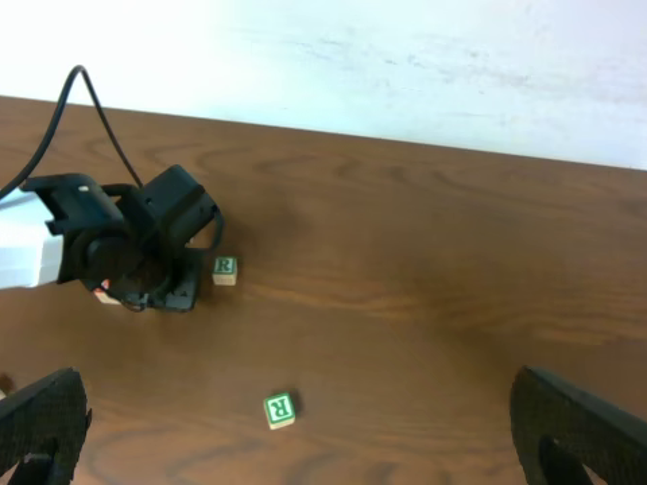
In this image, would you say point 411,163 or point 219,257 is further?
point 411,163

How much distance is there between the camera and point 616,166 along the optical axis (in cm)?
81.6

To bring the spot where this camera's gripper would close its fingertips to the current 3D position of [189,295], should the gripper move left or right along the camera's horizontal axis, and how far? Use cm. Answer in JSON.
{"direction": "left", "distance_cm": 14.7}

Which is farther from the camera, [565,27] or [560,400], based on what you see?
[565,27]

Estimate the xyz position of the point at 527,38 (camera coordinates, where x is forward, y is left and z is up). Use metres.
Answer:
(0.647, -0.292, 0.294)

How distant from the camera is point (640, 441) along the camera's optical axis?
0.218 feet

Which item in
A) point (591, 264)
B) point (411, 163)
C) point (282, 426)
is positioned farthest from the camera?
point (411, 163)

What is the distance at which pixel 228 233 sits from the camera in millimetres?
663

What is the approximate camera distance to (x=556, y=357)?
1.969 ft

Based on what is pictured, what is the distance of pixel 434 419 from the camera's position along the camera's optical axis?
0.539 meters

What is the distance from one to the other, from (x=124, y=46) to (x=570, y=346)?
826 millimetres

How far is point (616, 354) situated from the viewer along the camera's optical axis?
61.0 centimetres

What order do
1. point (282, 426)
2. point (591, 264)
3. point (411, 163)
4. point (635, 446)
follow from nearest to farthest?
point (635, 446) < point (282, 426) < point (591, 264) < point (411, 163)

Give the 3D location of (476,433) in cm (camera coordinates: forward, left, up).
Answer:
(53.5, -18.1, -22.8)

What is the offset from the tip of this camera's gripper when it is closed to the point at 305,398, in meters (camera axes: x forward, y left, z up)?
(0.445, 0.016, -0.158)

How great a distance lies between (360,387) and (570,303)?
335mm

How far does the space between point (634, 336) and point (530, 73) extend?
1.339ft

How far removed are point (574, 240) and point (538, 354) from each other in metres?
0.219

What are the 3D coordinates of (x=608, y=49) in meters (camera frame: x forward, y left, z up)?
(0.650, -0.405, 0.276)

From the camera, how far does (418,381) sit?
1.850 ft

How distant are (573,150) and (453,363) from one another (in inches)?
18.59

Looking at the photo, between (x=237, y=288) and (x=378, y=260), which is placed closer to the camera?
(x=237, y=288)

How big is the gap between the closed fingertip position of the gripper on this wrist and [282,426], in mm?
464

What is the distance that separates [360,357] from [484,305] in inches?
7.80

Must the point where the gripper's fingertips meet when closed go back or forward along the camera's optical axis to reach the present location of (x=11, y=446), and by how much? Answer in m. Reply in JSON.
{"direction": "back", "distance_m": 0.026}

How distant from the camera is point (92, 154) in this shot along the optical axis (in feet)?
2.404

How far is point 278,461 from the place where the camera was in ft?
1.633
